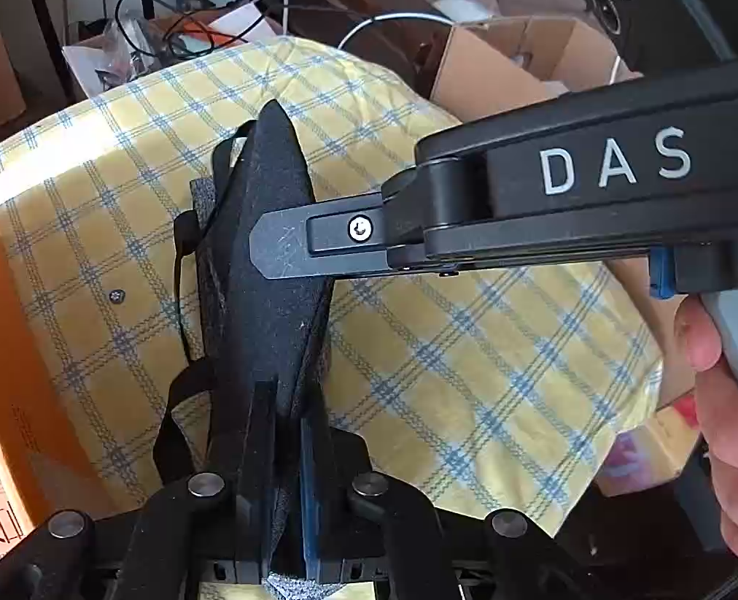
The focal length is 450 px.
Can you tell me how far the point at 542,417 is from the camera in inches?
8.59

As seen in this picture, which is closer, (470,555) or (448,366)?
(470,555)

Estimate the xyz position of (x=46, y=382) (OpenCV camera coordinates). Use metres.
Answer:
(-0.137, 0.038, 0.155)

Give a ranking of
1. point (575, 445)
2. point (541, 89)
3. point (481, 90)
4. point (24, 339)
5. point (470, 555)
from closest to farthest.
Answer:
point (470, 555), point (24, 339), point (575, 445), point (541, 89), point (481, 90)

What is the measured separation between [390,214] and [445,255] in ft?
0.076

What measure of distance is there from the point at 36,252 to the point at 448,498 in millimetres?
250

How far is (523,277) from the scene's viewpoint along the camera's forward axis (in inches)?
10.38

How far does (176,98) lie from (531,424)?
12.40 inches

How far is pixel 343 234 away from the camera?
0.336ft

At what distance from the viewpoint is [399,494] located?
80mm

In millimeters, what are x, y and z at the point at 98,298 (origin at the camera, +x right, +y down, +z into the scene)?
(-135, 0, 197)

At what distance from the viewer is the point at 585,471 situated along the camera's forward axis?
0.206m

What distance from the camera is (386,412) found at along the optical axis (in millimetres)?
204

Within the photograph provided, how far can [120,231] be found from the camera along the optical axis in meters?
0.219

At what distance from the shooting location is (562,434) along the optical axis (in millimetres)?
214

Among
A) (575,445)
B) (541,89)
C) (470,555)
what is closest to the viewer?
(470,555)

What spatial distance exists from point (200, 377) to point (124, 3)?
94.4 centimetres

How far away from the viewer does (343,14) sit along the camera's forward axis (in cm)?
53.0

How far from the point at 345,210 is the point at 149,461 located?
141 mm

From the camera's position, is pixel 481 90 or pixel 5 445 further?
pixel 481 90

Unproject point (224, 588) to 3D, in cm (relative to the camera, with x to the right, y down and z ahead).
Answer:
(-5.2, 11.7, 14.7)

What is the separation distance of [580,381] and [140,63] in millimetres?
598

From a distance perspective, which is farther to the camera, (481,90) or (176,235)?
(481,90)
